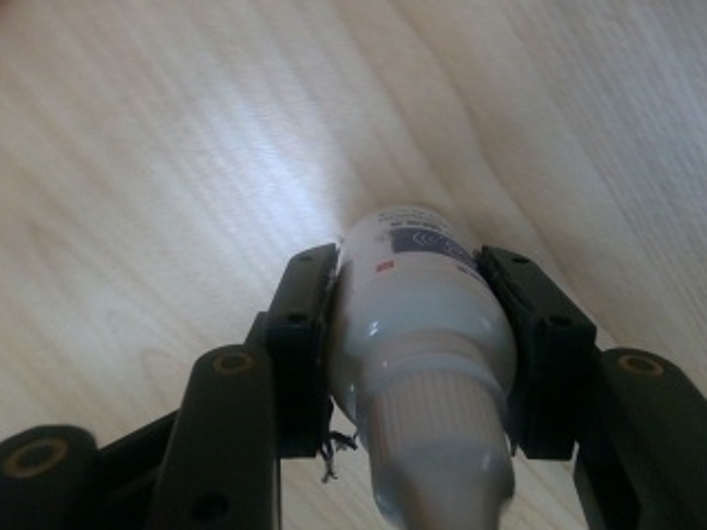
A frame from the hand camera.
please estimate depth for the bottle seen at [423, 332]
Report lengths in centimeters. Around 7.2 centimeters.
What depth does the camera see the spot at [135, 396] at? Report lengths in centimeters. 15.1 centimeters or so.
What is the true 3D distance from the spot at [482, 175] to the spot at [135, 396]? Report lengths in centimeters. It's about 12.3 centimeters.
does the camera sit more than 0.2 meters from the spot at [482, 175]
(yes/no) no
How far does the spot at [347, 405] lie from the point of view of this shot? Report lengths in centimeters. 7.7 centimeters, roughly.
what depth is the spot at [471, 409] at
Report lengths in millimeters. Roughly 62 millimeters.
